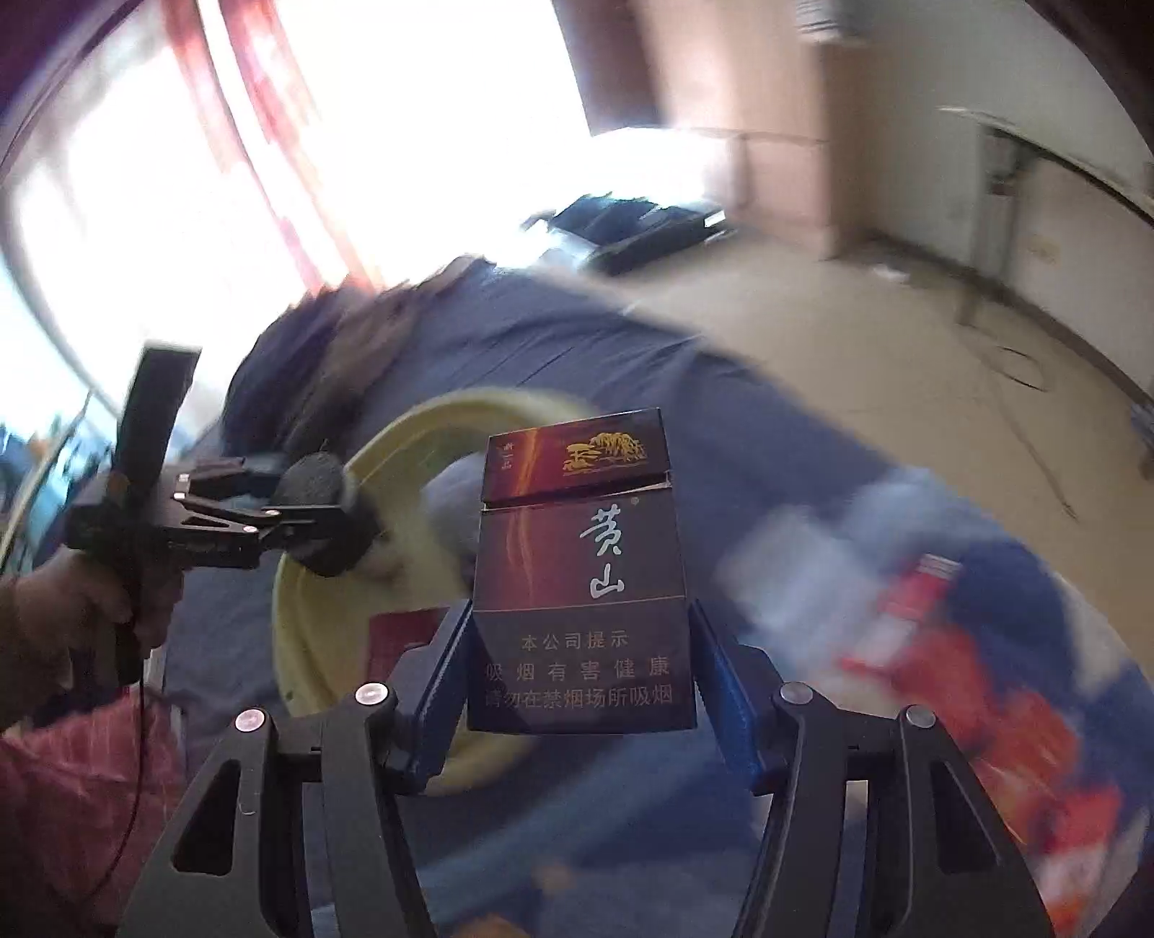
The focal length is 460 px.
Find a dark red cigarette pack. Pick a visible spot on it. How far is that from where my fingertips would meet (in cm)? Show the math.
Where the fingertips would meet: pixel (583, 618), depth: about 12.9 cm
Dark red cigarette pack: pixel (578, 591), depth: about 10.6 cm
Forward = object depth - fingertip depth = 10.6 - 12.9 = -2.3 cm
Right of the fingertips: about -0.1 cm
Down from the fingertips: about -1.3 cm
Straight-line distance = sqrt(forward^2 + right^2 + down^2) = sqrt((-2.3)^2 + (-0.1)^2 + (-1.3)^2) = 2.6 cm
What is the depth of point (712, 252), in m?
1.633
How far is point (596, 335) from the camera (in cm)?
52.3
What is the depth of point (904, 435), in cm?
91.3
